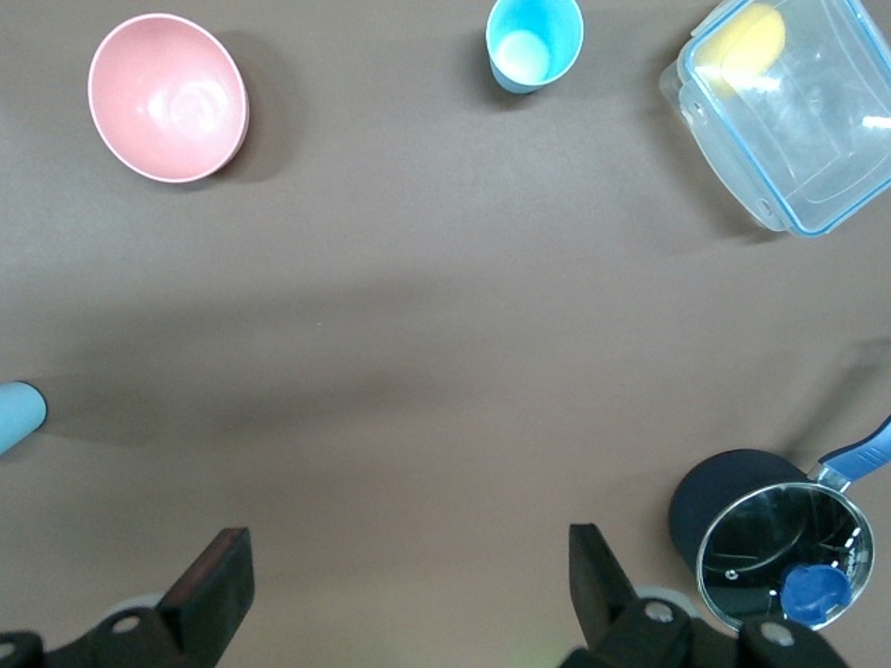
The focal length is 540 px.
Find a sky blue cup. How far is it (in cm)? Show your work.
Pixel: (533, 35)
Opposite edges: (487, 46), (581, 46)
Size in pixels = 581 − 487 = 94 px
Physical size ≈ 8.4 cm
Distance = focal length × physical size ÷ size in pixels = 540 × 8.4 ÷ 94 = 48.3 cm
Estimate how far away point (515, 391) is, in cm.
57.2
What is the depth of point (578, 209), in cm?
52.7
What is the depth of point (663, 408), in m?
0.575
